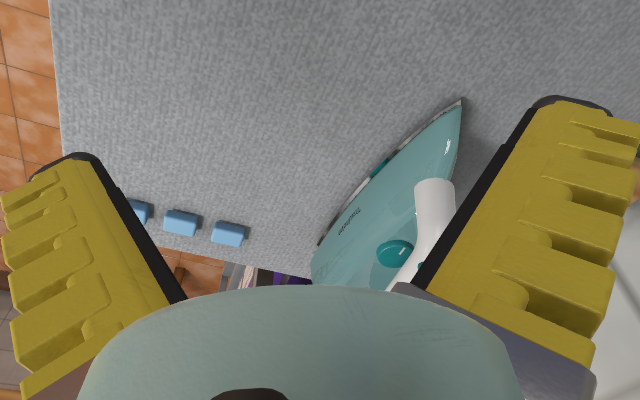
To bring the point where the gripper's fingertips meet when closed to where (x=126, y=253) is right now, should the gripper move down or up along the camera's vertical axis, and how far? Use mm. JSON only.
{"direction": "down", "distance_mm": 19}

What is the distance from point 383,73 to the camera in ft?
1.25

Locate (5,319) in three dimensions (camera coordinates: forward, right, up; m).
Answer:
(2.074, -1.592, -0.605)

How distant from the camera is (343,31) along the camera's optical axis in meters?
0.35

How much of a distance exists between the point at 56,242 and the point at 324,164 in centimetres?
38.0

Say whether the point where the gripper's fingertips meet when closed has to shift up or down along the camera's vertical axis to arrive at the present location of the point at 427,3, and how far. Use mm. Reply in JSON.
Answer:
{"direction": "up", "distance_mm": 154}

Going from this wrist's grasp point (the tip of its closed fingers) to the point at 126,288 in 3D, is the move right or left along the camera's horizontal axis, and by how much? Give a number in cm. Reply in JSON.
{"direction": "left", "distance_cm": 3.2}

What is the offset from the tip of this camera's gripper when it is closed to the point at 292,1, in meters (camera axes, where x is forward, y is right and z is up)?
(0.220, -0.020, 0.155)

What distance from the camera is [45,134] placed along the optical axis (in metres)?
1.47

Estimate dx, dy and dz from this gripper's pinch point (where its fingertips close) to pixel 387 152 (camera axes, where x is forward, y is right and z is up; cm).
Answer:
(32.7, 7.6, 4.3)

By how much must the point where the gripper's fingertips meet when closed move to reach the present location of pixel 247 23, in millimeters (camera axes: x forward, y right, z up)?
(233, -60, 143)

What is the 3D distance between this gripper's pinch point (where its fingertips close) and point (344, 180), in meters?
0.36

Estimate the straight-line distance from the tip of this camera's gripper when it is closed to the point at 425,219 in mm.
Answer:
268

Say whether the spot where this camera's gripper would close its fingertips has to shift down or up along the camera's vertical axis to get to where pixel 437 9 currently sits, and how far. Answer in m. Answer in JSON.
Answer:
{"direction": "up", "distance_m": 0.150}

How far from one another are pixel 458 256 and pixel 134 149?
44.3cm

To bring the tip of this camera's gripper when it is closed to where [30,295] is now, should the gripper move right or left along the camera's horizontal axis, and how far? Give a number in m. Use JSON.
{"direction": "left", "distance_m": 0.050}

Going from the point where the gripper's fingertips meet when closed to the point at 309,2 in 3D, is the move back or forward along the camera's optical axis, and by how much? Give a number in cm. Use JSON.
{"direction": "forward", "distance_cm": 22.1}

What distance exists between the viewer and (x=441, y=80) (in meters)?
0.39

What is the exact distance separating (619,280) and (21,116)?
171.8 centimetres

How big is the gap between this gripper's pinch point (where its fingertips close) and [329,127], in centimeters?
31.3
